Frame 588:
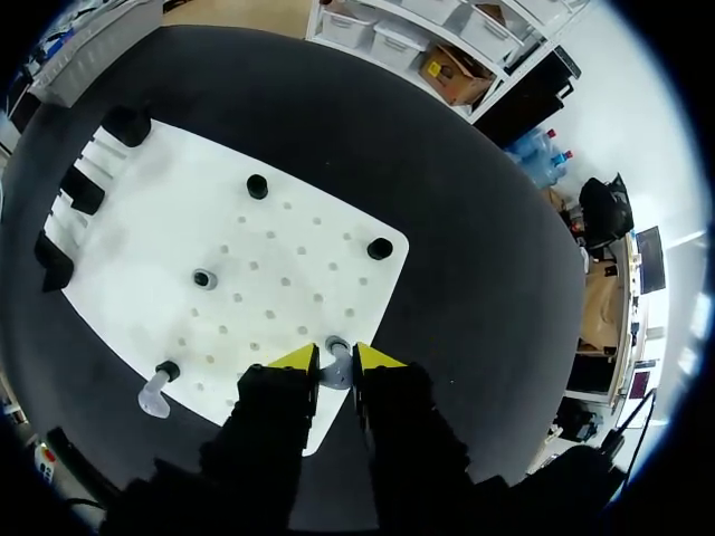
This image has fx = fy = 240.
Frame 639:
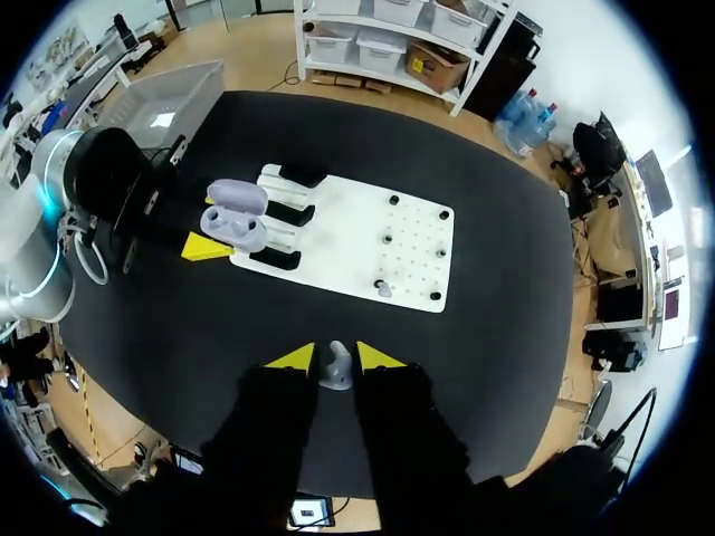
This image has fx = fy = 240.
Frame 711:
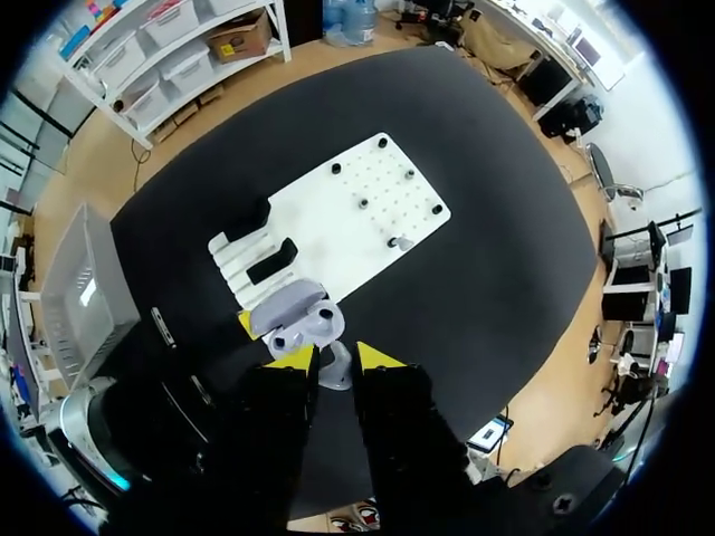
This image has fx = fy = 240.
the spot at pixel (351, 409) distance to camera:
11 inches
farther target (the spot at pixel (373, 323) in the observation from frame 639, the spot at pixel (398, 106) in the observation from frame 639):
The spot at pixel (398, 106) in the observation from frame 639
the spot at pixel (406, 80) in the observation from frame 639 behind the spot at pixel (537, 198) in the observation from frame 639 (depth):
32 inches
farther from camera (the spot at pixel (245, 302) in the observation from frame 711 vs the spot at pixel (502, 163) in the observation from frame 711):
The spot at pixel (502, 163) in the observation from frame 711
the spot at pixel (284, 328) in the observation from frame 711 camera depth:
5 inches
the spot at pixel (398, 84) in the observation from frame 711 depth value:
13 inches
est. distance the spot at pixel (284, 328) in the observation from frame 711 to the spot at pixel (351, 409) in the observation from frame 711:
8 inches
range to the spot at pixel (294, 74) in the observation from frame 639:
53 inches
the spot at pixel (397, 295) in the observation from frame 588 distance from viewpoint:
6 inches
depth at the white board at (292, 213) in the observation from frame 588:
5 inches
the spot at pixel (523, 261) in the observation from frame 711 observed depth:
12 inches
